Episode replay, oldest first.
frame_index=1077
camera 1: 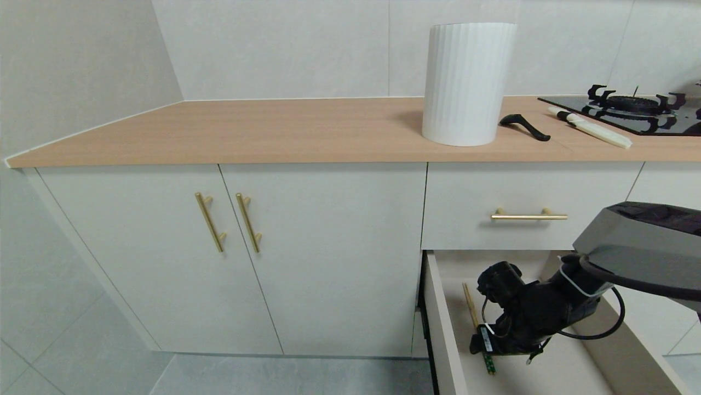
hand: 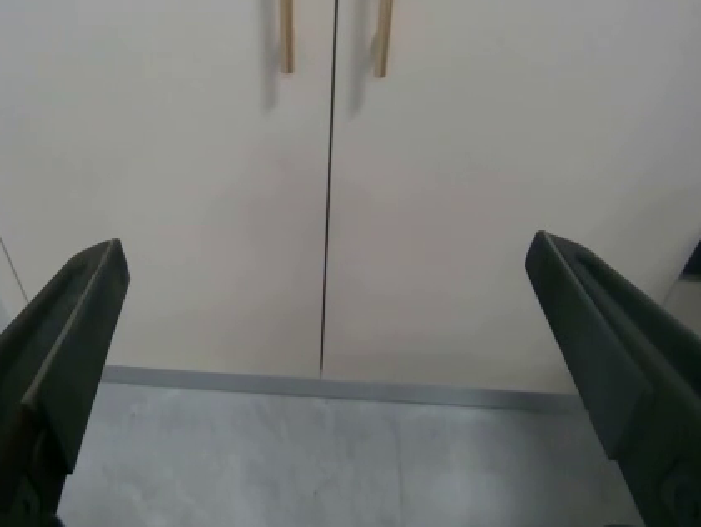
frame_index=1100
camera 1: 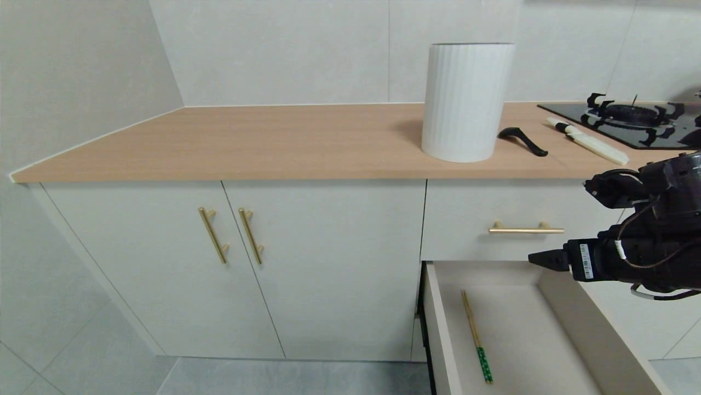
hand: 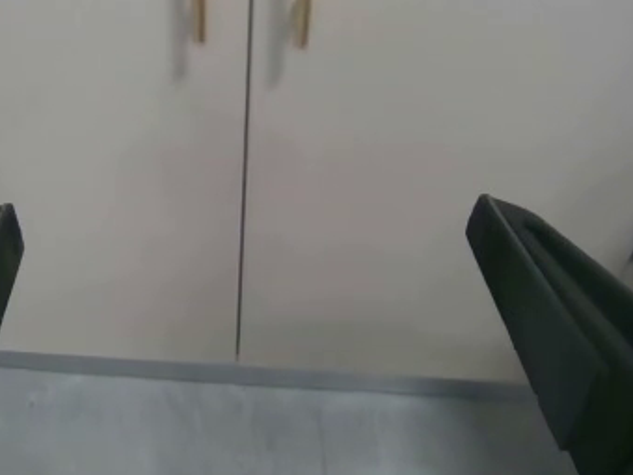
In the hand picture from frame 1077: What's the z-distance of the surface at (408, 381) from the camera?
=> 0.755 metres
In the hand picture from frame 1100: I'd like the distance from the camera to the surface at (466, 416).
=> 0.886 metres
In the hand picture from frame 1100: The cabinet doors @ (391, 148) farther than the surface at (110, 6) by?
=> 0.103 metres
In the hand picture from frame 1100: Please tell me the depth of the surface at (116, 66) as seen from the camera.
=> 0.497 metres
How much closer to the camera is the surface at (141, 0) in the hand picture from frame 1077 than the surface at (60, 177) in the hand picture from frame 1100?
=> 0.119 metres
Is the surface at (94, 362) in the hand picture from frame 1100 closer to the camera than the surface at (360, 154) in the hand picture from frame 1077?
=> No
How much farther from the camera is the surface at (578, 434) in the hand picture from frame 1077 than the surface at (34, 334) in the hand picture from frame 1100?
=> 0.132 metres
